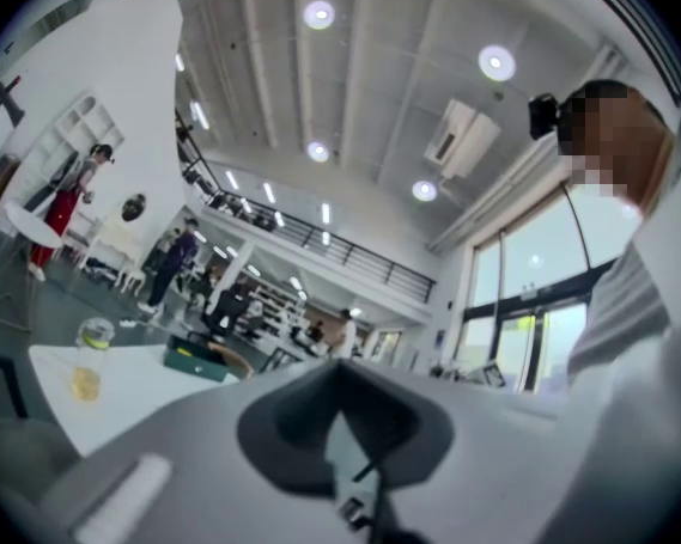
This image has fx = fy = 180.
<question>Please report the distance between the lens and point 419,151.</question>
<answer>~391.7 centimetres</answer>
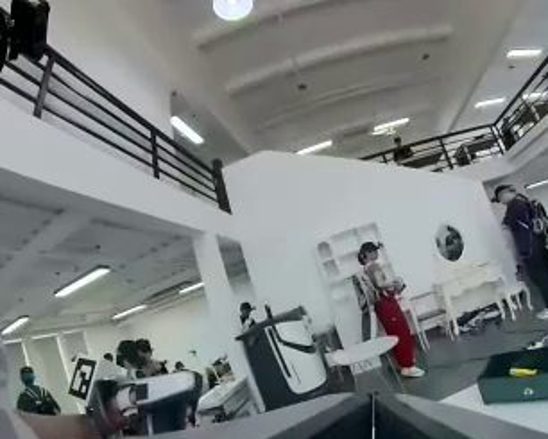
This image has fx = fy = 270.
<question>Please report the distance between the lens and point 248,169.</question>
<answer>~439.9 centimetres</answer>
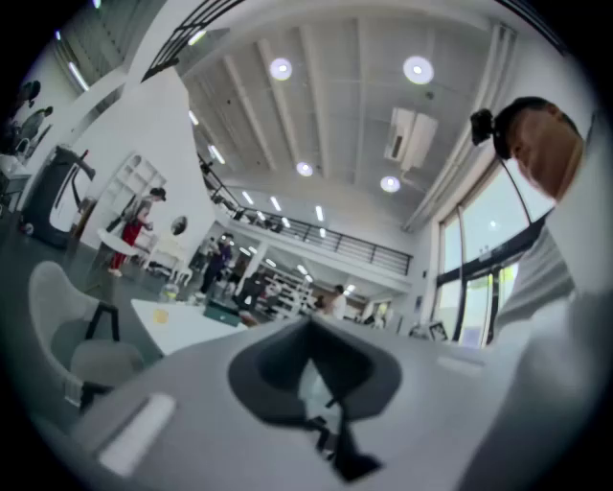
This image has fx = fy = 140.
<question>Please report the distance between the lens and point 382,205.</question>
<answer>~497.8 centimetres</answer>
